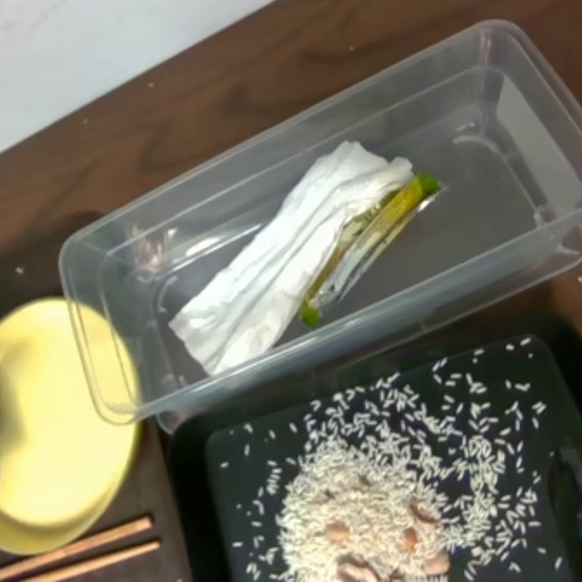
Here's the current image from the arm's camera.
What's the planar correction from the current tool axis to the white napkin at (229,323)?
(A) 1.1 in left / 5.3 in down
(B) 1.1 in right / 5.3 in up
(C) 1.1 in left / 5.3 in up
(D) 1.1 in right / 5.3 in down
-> (A) 1.1 in left / 5.3 in down
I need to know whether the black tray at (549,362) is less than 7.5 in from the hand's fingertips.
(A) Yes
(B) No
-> (B) No
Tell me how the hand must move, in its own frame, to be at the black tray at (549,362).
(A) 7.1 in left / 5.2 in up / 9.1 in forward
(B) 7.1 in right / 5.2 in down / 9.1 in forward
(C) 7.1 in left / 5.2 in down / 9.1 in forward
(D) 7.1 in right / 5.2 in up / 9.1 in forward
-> (B) 7.1 in right / 5.2 in down / 9.1 in forward
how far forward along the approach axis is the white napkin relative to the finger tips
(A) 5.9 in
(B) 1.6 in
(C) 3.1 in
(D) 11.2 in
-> (D) 11.2 in
